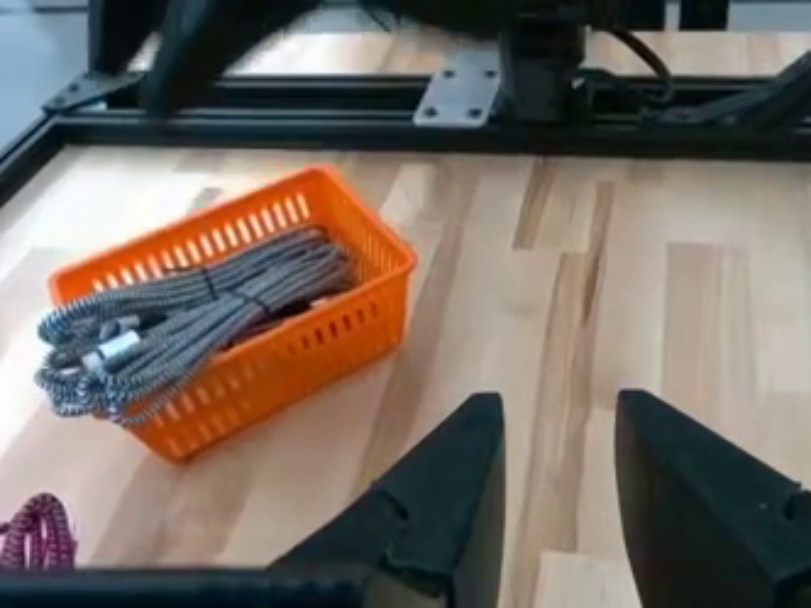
[request] What's the along-axis gap between the gripper tips and the orange basket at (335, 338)? (Unit: m)
[reply] 0.242 m
[request] For the next grasp on the orange basket, shift left or shift right?
[reply] Left
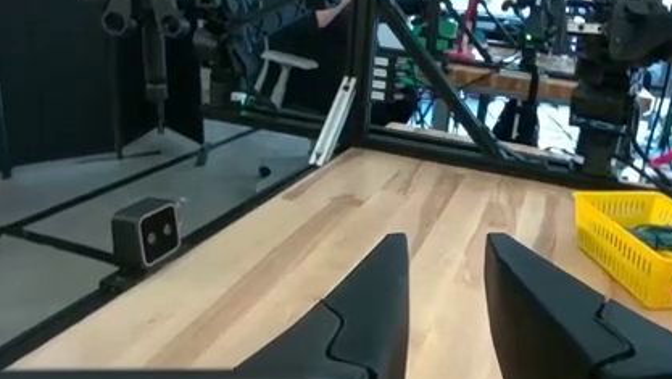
[request] What's the along-axis gap between the gripper tips and the yellow basket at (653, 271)? (Unit: m)
[reply] 0.286 m
[request] For the next grasp on the yellow basket, shift left or shift right?
[reply] Right
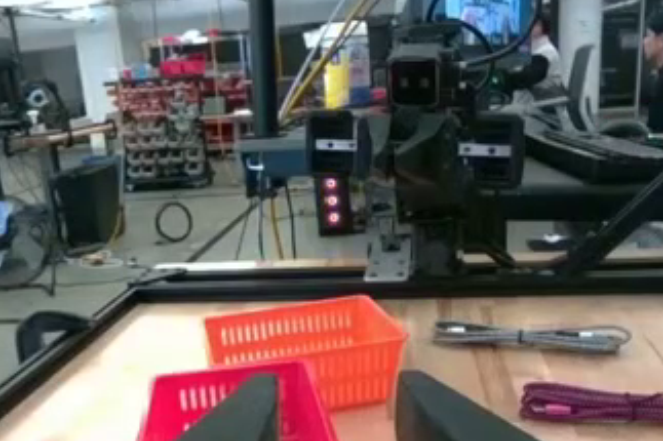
[request] What's the along-axis gap between the gripper tips and the red basket at (185, 394)? (Unit: m)
[reply] 0.275 m
[request] For the next grasp on the red basket at (185, 394), shift left or shift right?
[reply] Left
